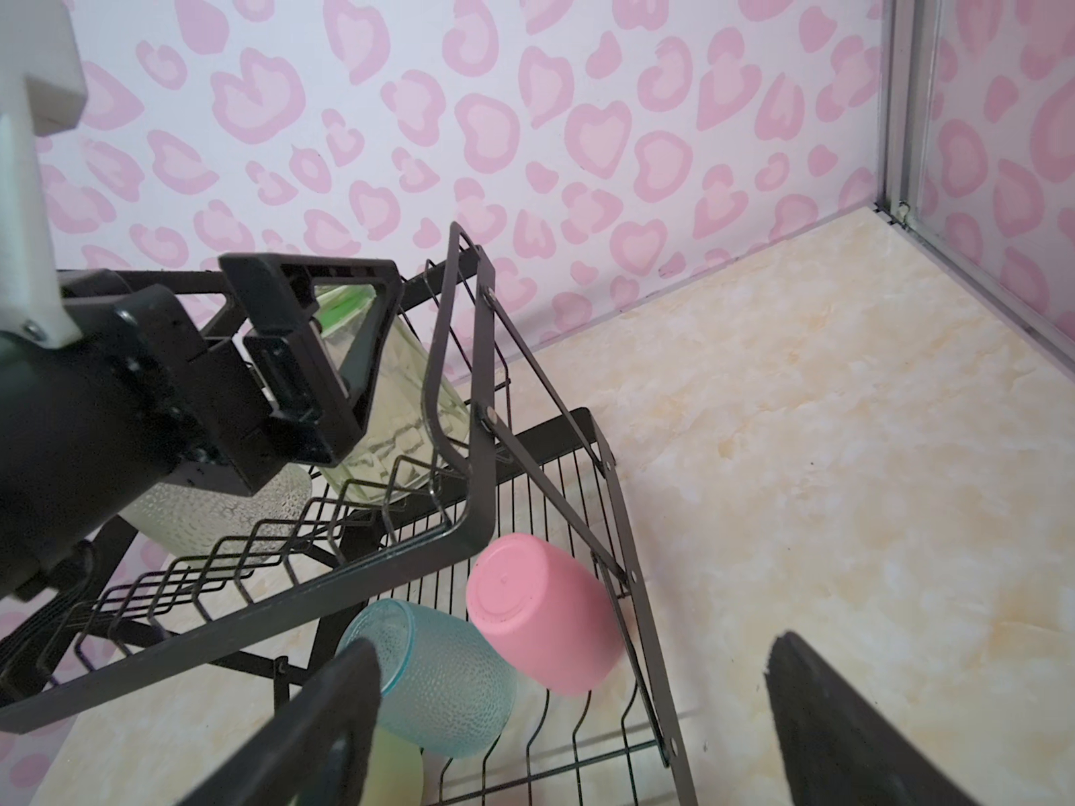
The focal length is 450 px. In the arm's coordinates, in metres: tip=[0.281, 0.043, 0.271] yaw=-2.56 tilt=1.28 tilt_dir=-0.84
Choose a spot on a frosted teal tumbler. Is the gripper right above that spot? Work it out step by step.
Frosted teal tumbler: pixel (449, 684)
Where the gripper would land: (758, 797)
Offset right in the image ≈ -0.160 m
Offset up in the image ≈ 0.052 m
Image right, in the arm's axes = (cos(yaw), sin(yaw)) = (cos(-2.56), sin(-2.56)) = (-0.836, -0.549)
Image up, in the arm's axes = (-sin(yaw), cos(yaw)) = (0.549, -0.836)
Move = offset right × image right + offset up × image up = -0.160 × (-0.836, -0.549) + 0.052 × (0.549, -0.836) = (0.162, 0.044) m
Target = tip + move = (0.281, 0.043) + (0.162, 0.044) = (0.443, 0.087) m
Distance to move = √(0.162² + 0.044²) = 0.168 m
Lined up (within 0.02 m)? 0.168 ≥ 0.02, so no
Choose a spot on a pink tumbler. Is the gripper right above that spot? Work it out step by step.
Pink tumbler: pixel (539, 602)
Where the gripper would land: (758, 797)
Offset right in the image ≈ -0.081 m
Offset up in the image ≈ 0.076 m
Image right, in the arm's axes = (cos(yaw), sin(yaw)) = (cos(-2.56), sin(-2.56)) = (-0.836, -0.549)
Image up, in the arm's axes = (-sin(yaw), cos(yaw)) = (0.549, -0.836)
Move = offset right × image right + offset up × image up = -0.081 × (-0.836, -0.549) + 0.076 × (0.549, -0.836) = (0.109, -0.019) m
Target = tip + move = (0.281, 0.043) + (0.109, -0.019) = (0.390, 0.024) m
Distance to move = √(0.109² + (-0.019)²) = 0.111 m
Lined up (within 0.02 m)? 0.111 ≥ 0.02, so no
